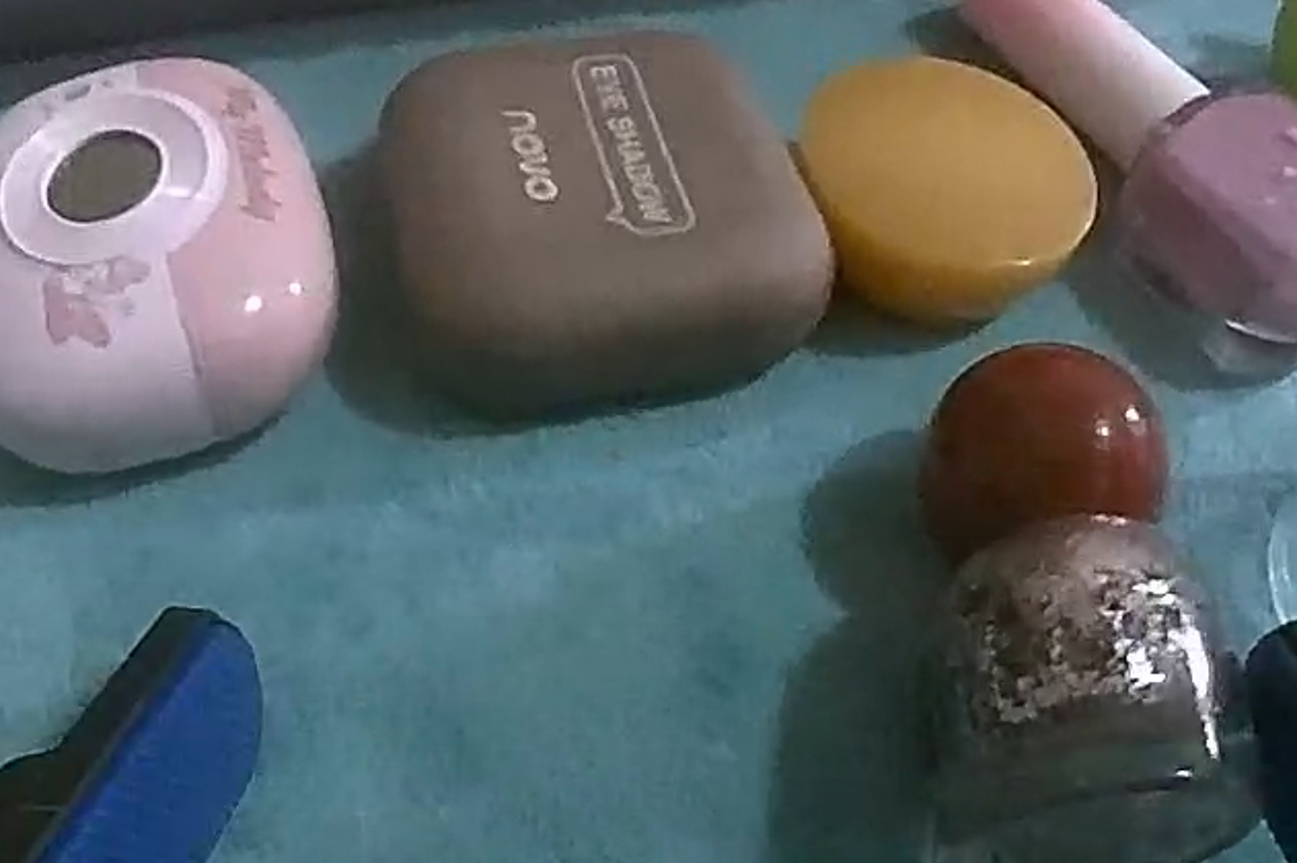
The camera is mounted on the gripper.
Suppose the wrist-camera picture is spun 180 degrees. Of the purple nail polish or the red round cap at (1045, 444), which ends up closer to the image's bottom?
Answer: the purple nail polish
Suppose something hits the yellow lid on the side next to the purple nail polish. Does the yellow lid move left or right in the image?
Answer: left
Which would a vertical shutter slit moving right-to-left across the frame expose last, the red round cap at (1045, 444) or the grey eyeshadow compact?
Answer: the grey eyeshadow compact
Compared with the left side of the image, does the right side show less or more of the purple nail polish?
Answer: more
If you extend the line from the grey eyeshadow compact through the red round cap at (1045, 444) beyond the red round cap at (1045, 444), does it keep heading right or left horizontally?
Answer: right
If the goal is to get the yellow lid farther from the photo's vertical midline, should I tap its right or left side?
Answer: left
